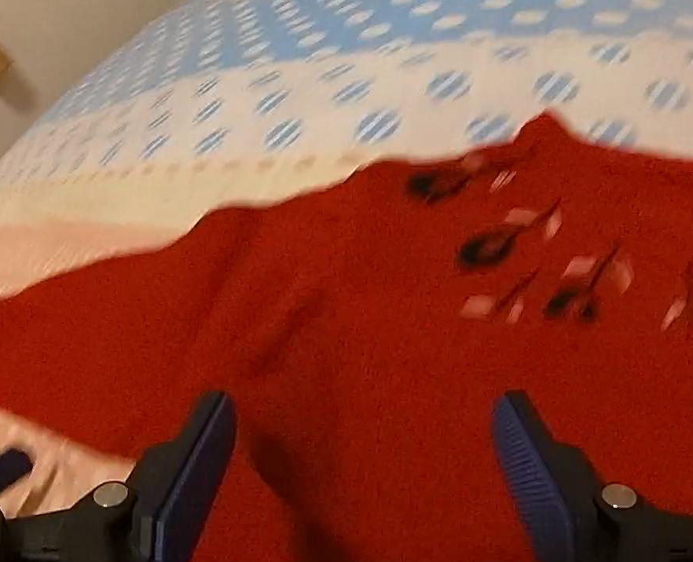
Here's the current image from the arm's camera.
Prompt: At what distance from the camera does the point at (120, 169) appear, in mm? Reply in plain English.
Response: The camera is separated from the point at (120, 169) by 409 millimetres.

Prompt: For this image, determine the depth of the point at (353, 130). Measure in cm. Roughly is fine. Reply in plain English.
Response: From where the picture was taken, the point at (353, 130) is about 31 centimetres away.

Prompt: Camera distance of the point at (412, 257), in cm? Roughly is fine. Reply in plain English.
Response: From where the picture was taken, the point at (412, 257) is about 21 centimetres away.

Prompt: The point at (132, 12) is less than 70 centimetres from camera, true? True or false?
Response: False.

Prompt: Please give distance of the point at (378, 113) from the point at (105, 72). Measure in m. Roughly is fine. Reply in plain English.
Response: The vector from the point at (378, 113) to the point at (105, 72) has a length of 0.73 metres.

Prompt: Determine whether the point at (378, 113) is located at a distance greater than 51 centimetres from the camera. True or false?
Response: False.

